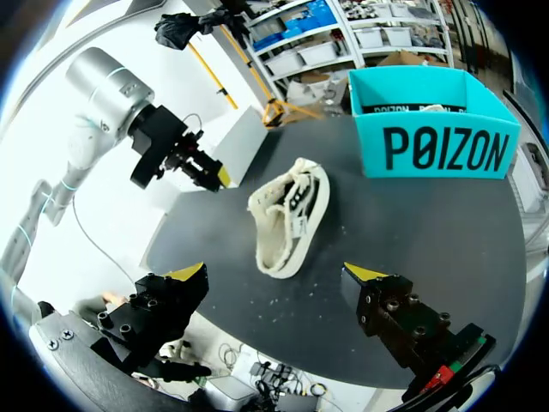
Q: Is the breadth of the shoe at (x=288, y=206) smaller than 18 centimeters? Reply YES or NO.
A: YES
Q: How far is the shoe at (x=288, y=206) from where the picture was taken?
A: About 28.7 centimeters
